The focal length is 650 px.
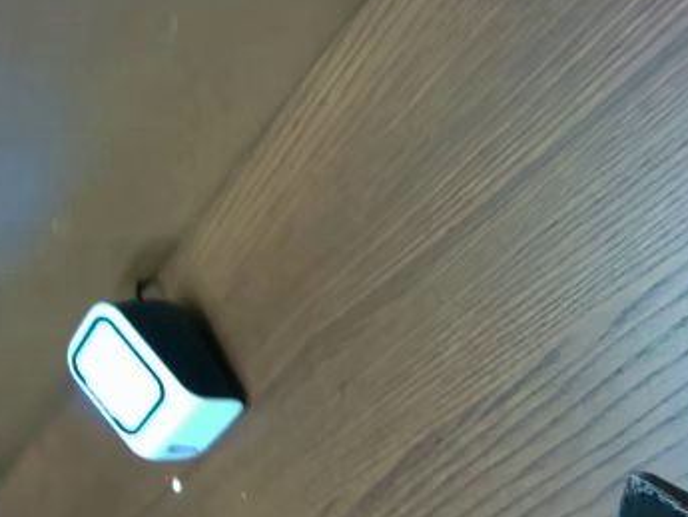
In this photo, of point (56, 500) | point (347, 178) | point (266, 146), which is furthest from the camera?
point (56, 500)

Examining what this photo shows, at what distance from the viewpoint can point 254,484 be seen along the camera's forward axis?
49.6cm

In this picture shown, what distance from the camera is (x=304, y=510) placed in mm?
461

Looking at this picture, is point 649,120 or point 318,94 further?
point 318,94

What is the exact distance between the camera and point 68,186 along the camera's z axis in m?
0.451

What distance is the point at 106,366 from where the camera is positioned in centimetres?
48.8

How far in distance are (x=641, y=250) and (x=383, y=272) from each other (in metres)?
0.155

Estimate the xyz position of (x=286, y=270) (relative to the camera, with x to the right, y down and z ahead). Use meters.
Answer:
(-0.044, 0.009, 0.480)

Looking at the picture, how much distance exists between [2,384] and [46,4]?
437 mm

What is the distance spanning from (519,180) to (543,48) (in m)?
0.072

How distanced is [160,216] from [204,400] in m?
0.158

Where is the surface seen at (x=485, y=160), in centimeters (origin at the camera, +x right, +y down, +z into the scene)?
(8.1, -5.6, 38.0)

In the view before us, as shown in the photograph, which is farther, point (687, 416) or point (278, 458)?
point (278, 458)

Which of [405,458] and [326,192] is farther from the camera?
[326,192]

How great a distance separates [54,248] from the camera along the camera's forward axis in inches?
19.61

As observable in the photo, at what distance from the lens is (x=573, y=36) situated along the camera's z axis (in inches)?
13.75

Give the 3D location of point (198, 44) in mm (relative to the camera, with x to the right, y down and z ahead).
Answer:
(-93, -135, 405)

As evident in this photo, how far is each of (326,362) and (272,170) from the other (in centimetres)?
15.1

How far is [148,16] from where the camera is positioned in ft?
1.223

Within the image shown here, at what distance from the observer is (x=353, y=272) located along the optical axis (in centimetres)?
43.9

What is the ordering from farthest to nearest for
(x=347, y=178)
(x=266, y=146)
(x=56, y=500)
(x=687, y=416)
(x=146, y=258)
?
(x=56, y=500)
(x=146, y=258)
(x=266, y=146)
(x=347, y=178)
(x=687, y=416)

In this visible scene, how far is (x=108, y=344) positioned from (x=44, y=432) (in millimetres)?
332

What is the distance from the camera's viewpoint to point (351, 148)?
1.456 feet
